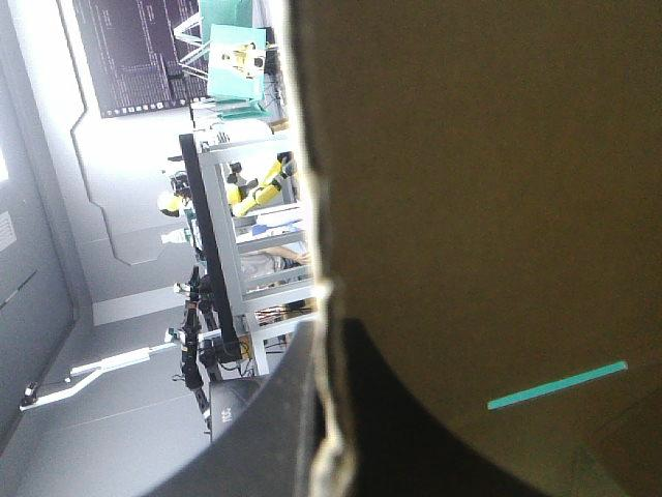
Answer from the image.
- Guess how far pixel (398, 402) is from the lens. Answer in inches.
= 3.2
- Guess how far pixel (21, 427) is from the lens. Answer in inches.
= 162.6
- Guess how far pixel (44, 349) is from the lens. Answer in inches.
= 191.8
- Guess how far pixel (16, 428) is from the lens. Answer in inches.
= 161.7
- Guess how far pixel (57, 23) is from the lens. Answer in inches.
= 206.9
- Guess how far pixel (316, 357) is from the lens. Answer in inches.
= 3.8
